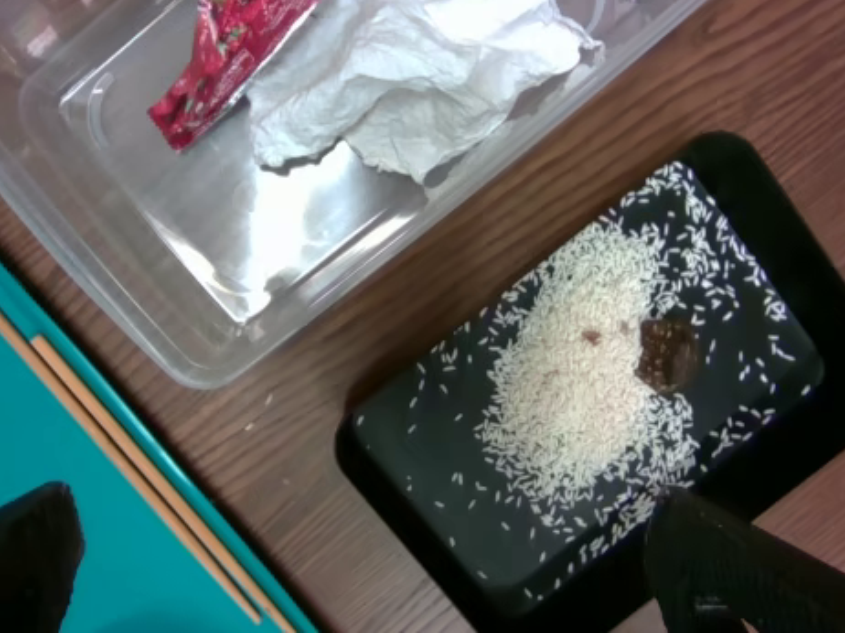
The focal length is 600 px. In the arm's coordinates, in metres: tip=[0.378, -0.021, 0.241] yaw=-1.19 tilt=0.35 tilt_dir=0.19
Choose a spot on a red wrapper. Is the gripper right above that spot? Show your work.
Red wrapper: pixel (253, 4)
Spot straight below the gripper: (332, 324)
Error right in the image ≈ -0.040 m
Error up in the image ≈ 0.161 m
Image right, in the arm's axes = (cos(yaw), sin(yaw)) = (cos(-1.19), sin(-1.19)) = (0.372, -0.928)
Image up, in the arm's axes = (-sin(yaw), cos(yaw)) = (0.928, 0.372)
Move = error right × image right + error up × image up = -0.040 × (0.372, -0.928) + 0.161 × (0.928, 0.372) = (0.135, 0.097) m
New position = tip + move = (0.378, -0.021) + (0.135, 0.097) = (0.513, 0.076) m
Length of the move = √(0.135² + 0.097²) = 0.166 m
Lined up (within 0.02 m)? 0.166 ≥ 0.02, so no
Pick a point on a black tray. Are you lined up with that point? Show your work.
Black tray: pixel (765, 465)
Spot straight below the gripper: (332, 324)
Error right in the image ≈ 0.254 m
Error up in the image ≈ -0.080 m
Image right, in the arm's axes = (cos(yaw), sin(yaw)) = (cos(-1.19), sin(-1.19)) = (0.372, -0.928)
Image up, in the arm's axes = (-sin(yaw), cos(yaw)) = (0.928, 0.372)
Move = error right × image right + error up × image up = 0.254 × (0.372, -0.928) + (-0.080) × (0.928, 0.372) = (0.020, -0.265) m
New position = tip + move = (0.378, -0.021) + (0.020, -0.265) = (0.398, -0.286) m
Length of the move = √(0.020² + (-0.265)²) = 0.266 m
Lined up (within 0.02 m)? 0.266 ≥ 0.02, so no
